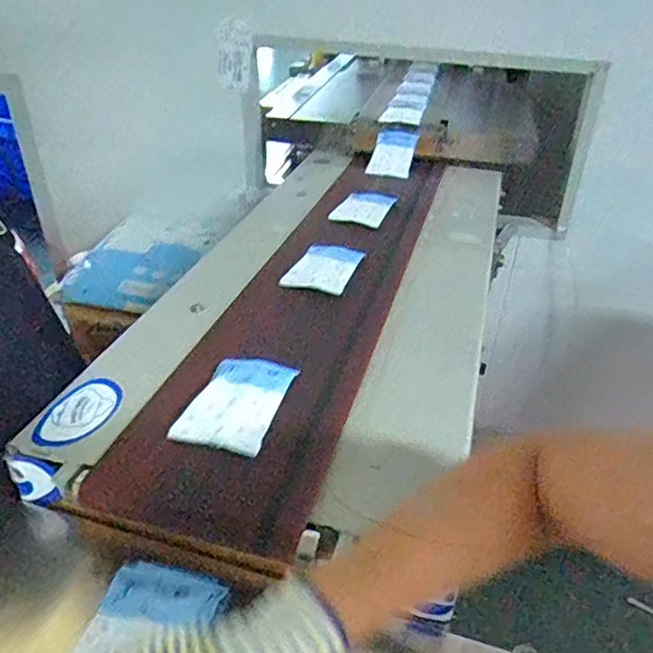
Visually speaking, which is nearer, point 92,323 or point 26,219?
point 92,323

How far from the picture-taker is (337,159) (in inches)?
48.99

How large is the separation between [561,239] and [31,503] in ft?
4.05

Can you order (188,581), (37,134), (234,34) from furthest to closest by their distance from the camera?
(37,134) > (234,34) > (188,581)

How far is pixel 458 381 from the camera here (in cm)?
84.9

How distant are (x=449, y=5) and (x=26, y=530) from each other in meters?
0.98

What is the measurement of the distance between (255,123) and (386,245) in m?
0.56

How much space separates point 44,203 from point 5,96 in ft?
0.91

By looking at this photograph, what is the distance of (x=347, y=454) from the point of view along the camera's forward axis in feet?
1.76

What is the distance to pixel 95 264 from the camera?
1.28 metres

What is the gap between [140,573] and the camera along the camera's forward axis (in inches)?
19.36

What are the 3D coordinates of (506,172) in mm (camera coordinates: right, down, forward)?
(434, -370, 1403)

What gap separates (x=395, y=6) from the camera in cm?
108.2

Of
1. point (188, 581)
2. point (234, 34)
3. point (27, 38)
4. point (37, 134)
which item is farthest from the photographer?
point (37, 134)

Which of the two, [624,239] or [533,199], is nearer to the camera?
[624,239]

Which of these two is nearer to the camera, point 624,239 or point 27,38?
point 624,239

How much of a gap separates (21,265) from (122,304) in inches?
23.57

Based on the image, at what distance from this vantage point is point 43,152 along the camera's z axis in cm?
147.6

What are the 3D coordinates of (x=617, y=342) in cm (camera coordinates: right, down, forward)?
(73.6, 4.0, 147.2)

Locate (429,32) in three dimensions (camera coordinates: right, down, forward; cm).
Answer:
(19.7, -56.4, 111.7)

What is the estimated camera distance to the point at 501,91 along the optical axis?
1.19 m

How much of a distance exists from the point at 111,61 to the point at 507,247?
1.00 metres

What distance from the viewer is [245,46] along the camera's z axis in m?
1.17
